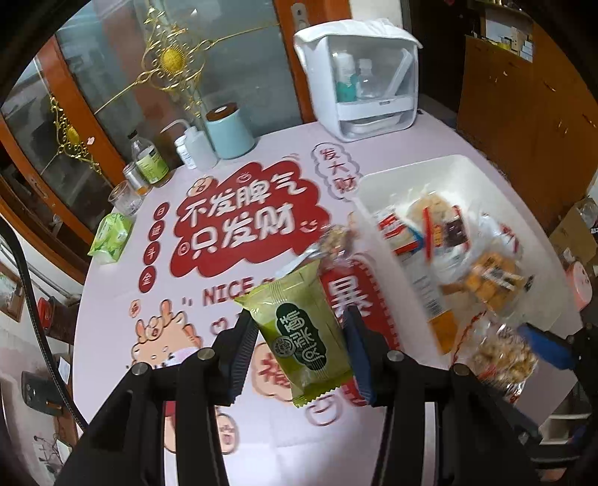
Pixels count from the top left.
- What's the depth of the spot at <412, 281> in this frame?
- 24.1 cm
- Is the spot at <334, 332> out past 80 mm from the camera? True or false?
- true
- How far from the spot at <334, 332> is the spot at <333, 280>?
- 22.4 cm
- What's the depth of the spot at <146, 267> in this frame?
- 42.2 cm
